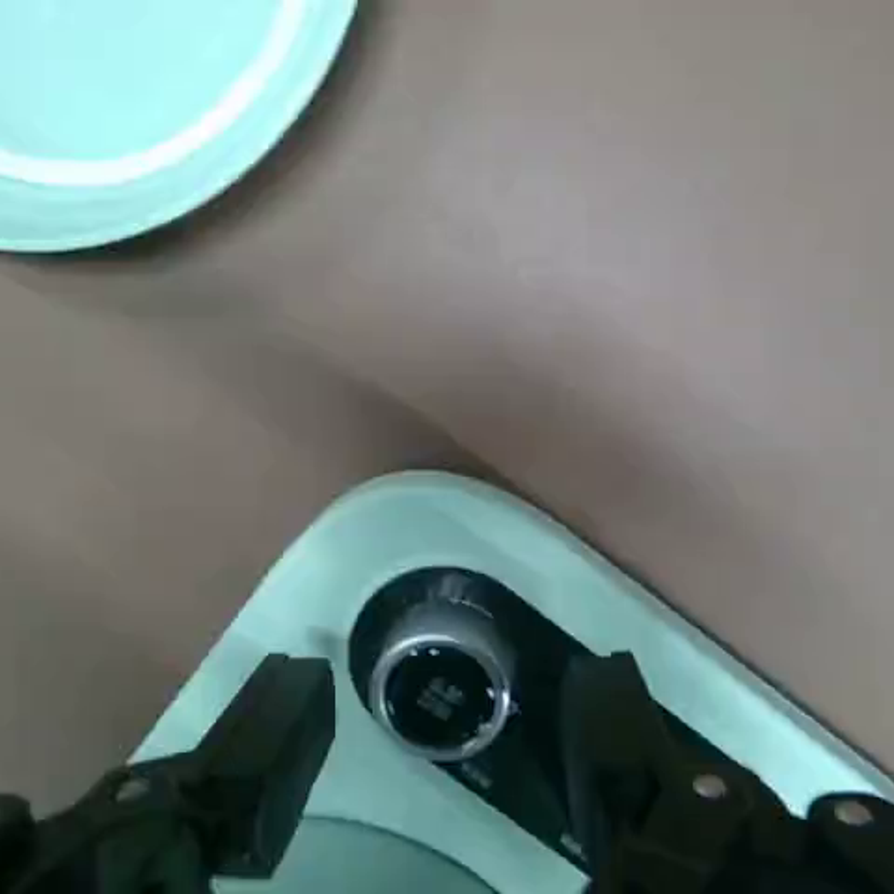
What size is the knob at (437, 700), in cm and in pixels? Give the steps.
Real span ≈ 3.7 cm
Endpoints: (419, 755), (470, 603)
Span in pixels = √((470 - 419)² + (755 - 603)²) = 160 px
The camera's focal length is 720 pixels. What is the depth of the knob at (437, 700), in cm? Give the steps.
Depth = focal length × real span / span in pixels = 720 × 3.7 / 160 = 16.6 cm
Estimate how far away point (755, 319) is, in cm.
22.2
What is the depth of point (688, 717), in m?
0.19
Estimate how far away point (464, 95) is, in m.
0.21
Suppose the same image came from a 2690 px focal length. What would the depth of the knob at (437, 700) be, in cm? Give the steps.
Depth = focal length × real span / span in pixels = 2690 × 3.7 / 160 = 62.2 cm
